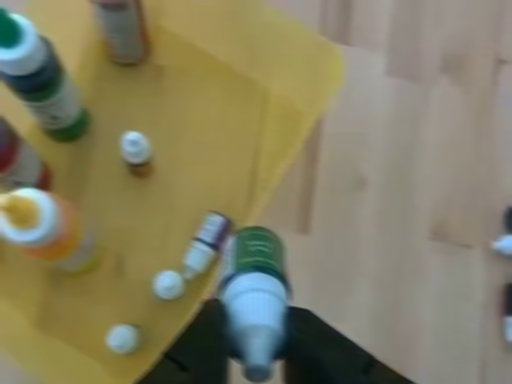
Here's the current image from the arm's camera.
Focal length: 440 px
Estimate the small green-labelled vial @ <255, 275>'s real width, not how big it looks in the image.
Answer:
0.6 inches, roughly.
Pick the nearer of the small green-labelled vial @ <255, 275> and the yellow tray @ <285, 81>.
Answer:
The small green-labelled vial, it seems.
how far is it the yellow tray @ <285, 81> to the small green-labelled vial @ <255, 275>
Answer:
Looks like 9.9 inches.
